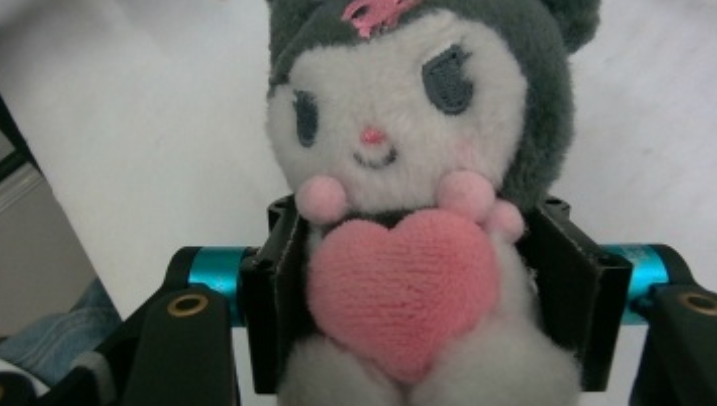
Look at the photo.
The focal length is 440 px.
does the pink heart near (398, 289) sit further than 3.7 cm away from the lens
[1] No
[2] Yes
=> 2
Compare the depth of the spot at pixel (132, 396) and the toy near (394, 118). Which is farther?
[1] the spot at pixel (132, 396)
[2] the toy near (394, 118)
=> 2
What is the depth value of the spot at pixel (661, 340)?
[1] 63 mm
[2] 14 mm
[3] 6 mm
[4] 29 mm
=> 1
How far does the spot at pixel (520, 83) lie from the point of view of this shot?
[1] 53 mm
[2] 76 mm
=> 2
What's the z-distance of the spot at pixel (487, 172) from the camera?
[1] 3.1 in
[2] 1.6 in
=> 1
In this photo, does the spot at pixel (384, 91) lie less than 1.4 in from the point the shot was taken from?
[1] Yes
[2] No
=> 2
